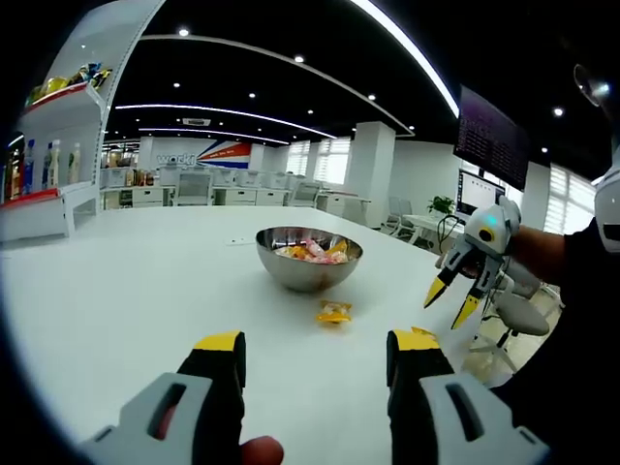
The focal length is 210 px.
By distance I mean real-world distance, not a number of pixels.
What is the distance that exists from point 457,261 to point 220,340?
1.074ft

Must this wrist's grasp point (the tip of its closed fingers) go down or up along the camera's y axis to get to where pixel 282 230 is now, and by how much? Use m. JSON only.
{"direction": "up", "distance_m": 0.064}

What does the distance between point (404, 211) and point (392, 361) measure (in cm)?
311.0

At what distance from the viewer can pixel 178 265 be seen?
0.365 meters

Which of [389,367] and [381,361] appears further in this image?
[381,361]

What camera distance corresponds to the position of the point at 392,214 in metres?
3.176

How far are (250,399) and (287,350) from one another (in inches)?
3.47

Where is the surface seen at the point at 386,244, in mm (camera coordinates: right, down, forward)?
(283, 33, 798)

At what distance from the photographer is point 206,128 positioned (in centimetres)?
543.1

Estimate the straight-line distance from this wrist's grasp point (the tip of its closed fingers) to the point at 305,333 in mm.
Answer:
164

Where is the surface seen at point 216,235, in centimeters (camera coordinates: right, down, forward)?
(-31.1, -0.2, 58.4)

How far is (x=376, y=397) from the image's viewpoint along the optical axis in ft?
0.542

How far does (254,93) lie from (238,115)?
1.840 meters

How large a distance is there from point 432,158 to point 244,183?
4.359 m

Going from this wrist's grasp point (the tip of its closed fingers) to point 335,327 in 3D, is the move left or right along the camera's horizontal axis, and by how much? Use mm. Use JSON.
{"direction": "right", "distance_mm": 31}

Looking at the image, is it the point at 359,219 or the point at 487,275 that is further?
the point at 359,219

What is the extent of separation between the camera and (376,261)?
0.593 metres

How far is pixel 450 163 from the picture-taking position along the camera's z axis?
384.6cm

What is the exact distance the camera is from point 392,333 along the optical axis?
0.330ft

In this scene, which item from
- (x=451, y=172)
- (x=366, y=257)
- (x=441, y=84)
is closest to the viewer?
(x=366, y=257)

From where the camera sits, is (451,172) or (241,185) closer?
(241,185)

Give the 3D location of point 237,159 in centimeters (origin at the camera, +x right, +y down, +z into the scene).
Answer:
(-263.6, -258.1, 616.0)

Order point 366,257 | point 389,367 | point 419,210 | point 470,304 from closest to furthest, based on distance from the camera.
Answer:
1. point 389,367
2. point 470,304
3. point 366,257
4. point 419,210

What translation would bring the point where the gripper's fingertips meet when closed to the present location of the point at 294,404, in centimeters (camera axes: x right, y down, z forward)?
(-2.0, 11.7, 2.7)

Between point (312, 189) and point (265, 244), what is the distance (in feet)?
8.655

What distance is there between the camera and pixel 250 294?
335 millimetres

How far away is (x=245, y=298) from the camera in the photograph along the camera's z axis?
0.318 metres
